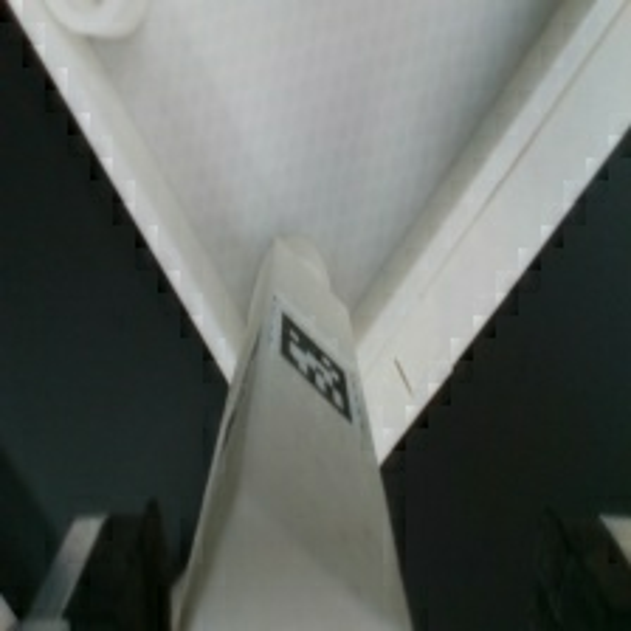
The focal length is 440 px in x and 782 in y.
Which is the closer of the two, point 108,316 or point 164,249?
point 164,249

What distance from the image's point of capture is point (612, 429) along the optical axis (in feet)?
0.685

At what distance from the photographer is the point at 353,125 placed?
18.0 cm

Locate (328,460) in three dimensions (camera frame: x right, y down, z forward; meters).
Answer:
(0.002, 0.017, 0.089)

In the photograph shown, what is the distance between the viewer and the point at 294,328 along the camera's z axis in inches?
4.24

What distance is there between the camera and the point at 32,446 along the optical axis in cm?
19.8

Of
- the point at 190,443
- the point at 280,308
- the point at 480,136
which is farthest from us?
the point at 190,443

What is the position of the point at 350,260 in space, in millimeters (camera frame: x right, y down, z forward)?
(13, -12, 189)

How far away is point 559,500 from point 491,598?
42 millimetres

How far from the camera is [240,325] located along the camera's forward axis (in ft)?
0.597

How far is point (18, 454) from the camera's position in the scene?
0.651 ft

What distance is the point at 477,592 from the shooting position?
220 mm

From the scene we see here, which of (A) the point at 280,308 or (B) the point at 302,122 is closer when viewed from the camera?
(A) the point at 280,308

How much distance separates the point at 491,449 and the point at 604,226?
0.238 feet

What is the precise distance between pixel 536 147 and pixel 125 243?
0.528 ft

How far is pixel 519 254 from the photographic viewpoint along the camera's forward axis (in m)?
0.164

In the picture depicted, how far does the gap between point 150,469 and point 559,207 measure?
179mm

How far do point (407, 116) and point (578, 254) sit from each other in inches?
3.32

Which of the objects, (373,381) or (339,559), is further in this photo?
(373,381)

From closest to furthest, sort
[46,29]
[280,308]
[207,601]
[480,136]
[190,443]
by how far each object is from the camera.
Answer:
[207,601] < [280,308] < [46,29] < [480,136] < [190,443]

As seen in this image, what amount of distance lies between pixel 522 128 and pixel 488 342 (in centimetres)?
6.1

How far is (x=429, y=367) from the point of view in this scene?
0.558 ft

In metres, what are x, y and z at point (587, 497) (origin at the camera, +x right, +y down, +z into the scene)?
(0.128, 0.050, 0.214)
